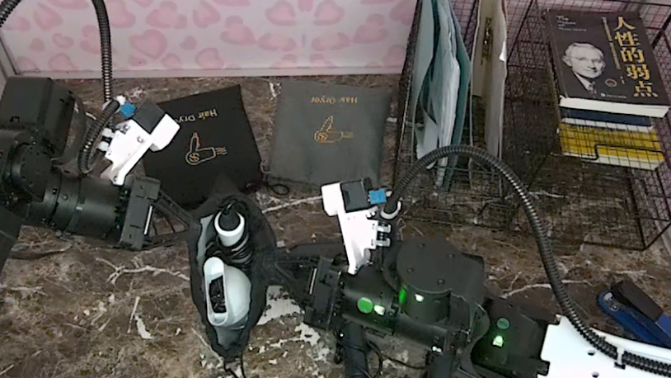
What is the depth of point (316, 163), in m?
1.09
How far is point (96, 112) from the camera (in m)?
1.18
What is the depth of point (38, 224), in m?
0.54
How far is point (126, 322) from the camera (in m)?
0.91
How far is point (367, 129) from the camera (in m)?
1.13
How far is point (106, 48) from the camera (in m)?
0.59
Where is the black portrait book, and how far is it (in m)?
(609, 63), 0.936 m
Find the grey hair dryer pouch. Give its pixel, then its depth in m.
(324, 134), 1.136 m
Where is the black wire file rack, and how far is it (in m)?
(584, 114), 0.920 m
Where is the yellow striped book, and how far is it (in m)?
(635, 138), 0.960 m
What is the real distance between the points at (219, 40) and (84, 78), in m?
0.29
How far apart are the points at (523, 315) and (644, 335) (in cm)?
46.7
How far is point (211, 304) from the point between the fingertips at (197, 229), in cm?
8.7
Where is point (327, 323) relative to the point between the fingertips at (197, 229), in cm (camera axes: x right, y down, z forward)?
13.1, 8.1, -5.5
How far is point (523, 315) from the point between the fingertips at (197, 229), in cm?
32.4
